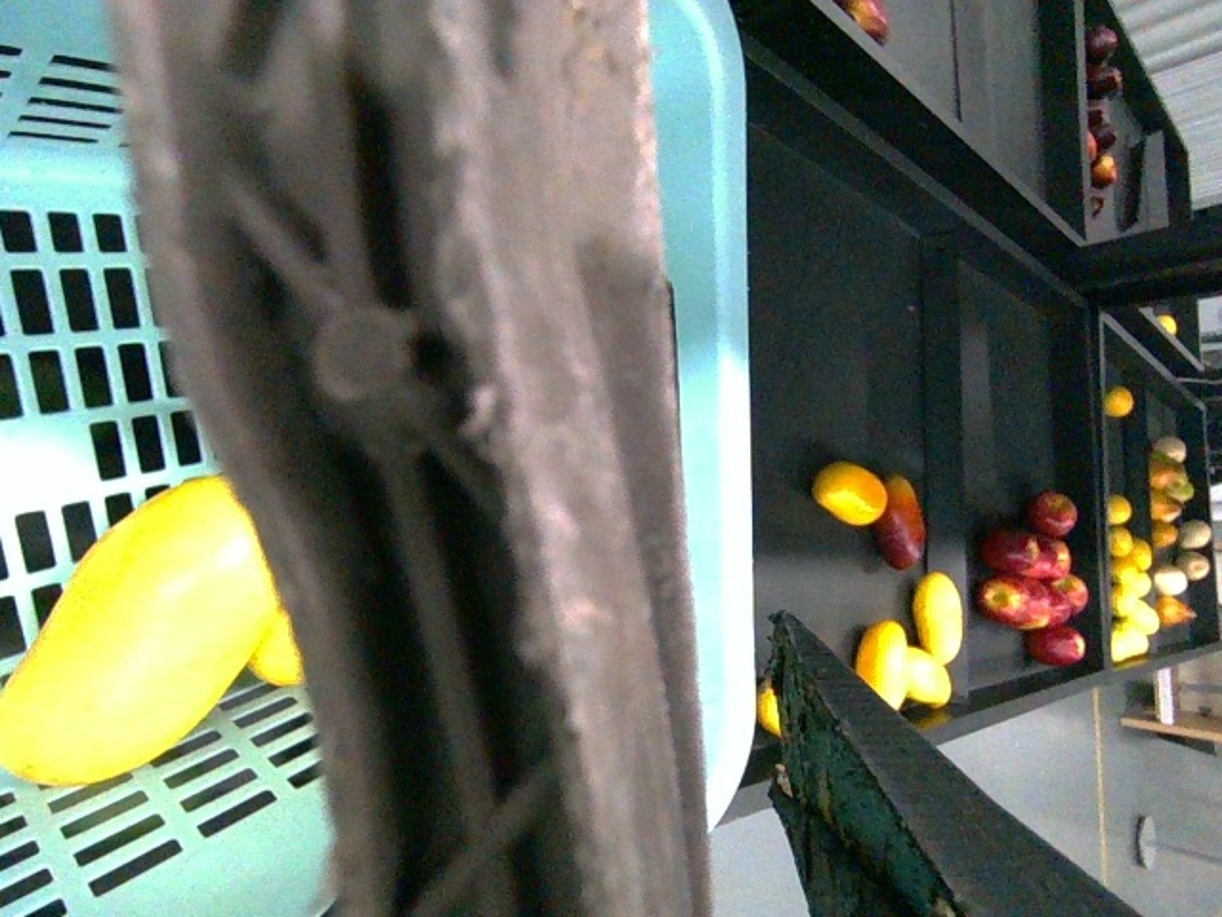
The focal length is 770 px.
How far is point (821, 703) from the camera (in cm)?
8.1
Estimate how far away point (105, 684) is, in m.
0.228
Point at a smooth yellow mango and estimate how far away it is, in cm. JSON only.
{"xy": [136, 640], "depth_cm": 23.1}
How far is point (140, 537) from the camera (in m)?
0.241
